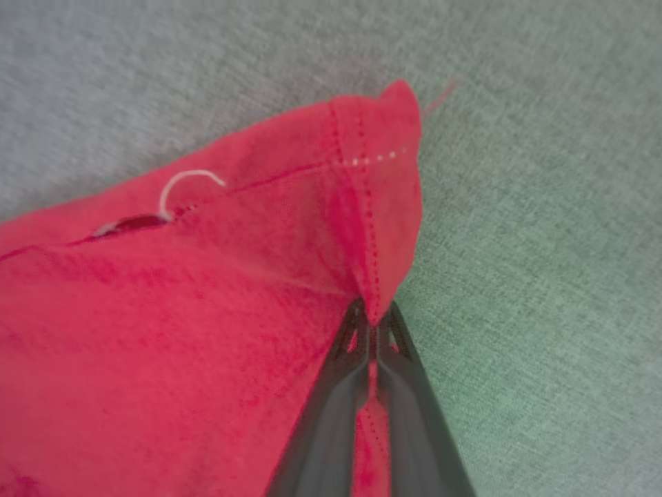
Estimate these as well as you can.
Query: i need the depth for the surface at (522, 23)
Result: About 7.2 cm.
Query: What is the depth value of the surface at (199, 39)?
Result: The camera is 8.4 cm from the surface at (199, 39).
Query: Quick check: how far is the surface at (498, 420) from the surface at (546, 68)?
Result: I'd say 9.3 cm.
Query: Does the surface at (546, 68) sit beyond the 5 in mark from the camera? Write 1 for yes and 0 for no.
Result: 0
